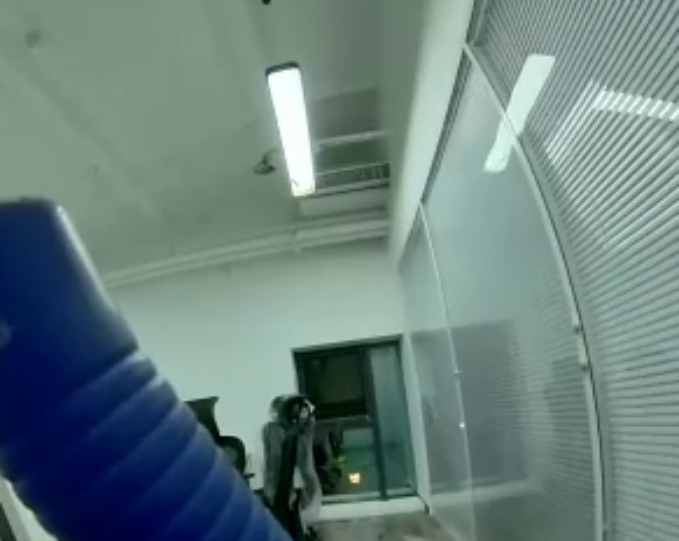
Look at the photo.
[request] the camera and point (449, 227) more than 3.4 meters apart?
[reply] No.
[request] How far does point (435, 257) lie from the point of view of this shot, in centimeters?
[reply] Around 252.0 centimeters.
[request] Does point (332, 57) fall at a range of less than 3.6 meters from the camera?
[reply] Yes.
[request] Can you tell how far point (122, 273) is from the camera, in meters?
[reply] Around 4.038 meters.
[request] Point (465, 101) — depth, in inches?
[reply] Around 64.2 inches.
